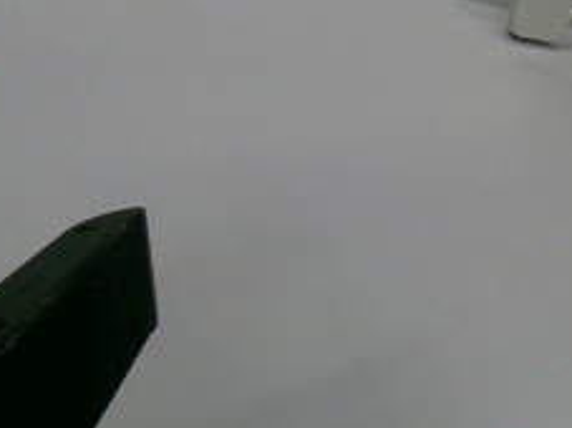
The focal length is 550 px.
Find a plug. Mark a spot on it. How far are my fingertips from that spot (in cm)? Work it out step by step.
Where the fingertips would meet: pixel (384, 232), depth ≈ 11.4 cm
Plug: pixel (543, 1), depth ≈ 35.8 cm
Ahead = object depth − fingertip depth = 35.8 − 11.4 = 24.4 cm
Right of the fingertips ≈ 12.5 cm
Down from the fingertips ≈ -13.6 cm
Distance = √(ahead² + right² + down²) = √(24.4² + 12.5² + (-13.6)²) = 30.6 cm
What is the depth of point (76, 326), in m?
0.071
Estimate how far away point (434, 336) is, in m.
0.191
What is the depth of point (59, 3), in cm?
32.4
